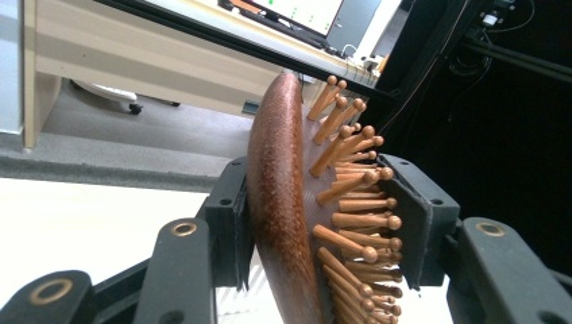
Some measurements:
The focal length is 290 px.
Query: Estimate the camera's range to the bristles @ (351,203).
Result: 9.4 cm
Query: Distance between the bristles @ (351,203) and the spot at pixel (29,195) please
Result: 32.3 cm
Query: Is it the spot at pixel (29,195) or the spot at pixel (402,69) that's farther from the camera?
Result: the spot at pixel (402,69)
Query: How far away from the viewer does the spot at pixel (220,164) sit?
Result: 159.4 cm
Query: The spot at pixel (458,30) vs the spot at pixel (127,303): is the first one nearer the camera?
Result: no
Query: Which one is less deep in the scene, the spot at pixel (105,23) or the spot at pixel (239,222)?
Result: the spot at pixel (239,222)
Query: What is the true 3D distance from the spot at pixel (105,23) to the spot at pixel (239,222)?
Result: 121.6 cm
